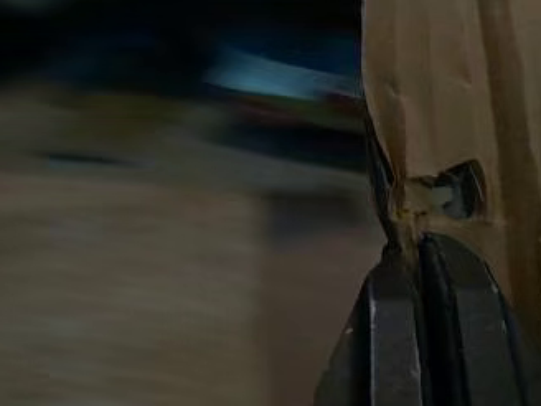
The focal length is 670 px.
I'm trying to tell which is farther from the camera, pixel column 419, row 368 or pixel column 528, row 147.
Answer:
Measured from the camera, the farther of pixel column 419, row 368 and pixel column 528, row 147 is pixel column 528, row 147.
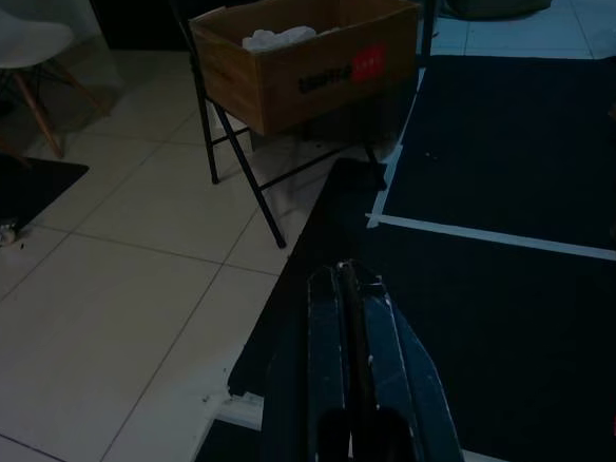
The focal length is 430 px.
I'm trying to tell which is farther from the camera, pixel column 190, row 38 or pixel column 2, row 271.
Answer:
Measured from the camera, the farther of pixel column 190, row 38 and pixel column 2, row 271 is pixel column 2, row 271.
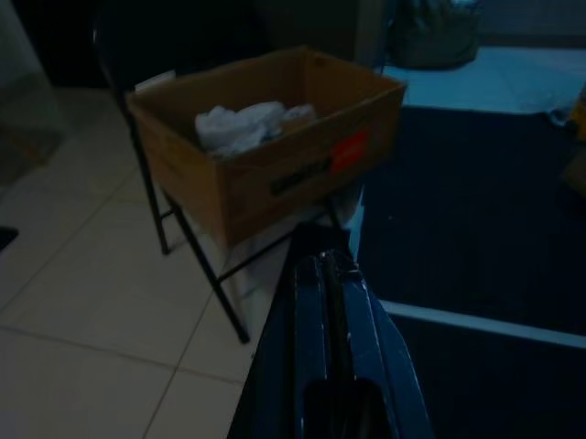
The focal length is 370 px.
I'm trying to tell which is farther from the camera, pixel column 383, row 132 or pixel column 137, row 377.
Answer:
Measured from the camera, the farther of pixel column 383, row 132 and pixel column 137, row 377 is pixel column 137, row 377.
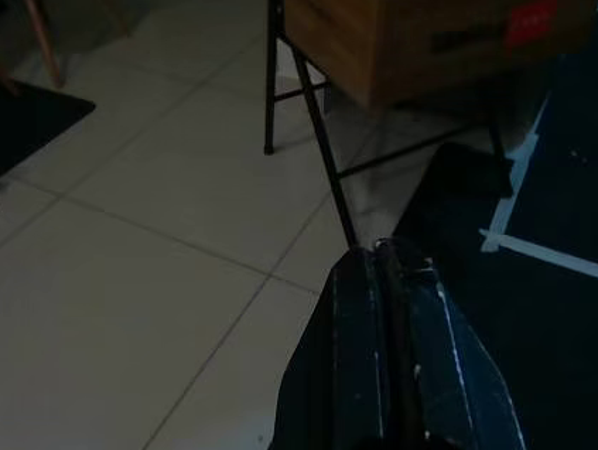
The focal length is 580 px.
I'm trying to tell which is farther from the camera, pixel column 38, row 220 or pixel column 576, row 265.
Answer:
Measured from the camera, the farther of pixel column 38, row 220 and pixel column 576, row 265 is pixel column 38, row 220.
